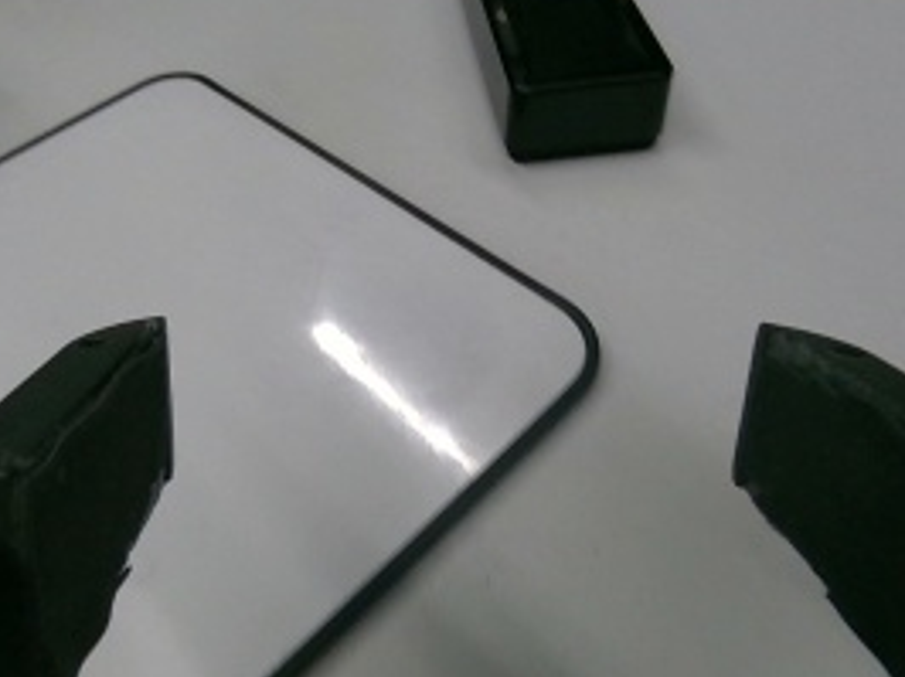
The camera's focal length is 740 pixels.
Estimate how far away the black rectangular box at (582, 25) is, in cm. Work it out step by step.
Real size ~ 5.1 cm
Opposite edges: (485, 54), (638, 9)
Size in pixels = sqrt((638 - 485)**2 + (54 - 9)**2) = 159 px
Depth = focal length * real size / size in pixels = 740 * 5.1 / 159 = 23.7 cm
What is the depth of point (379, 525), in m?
0.157
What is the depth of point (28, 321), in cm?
20.7
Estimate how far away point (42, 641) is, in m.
0.065
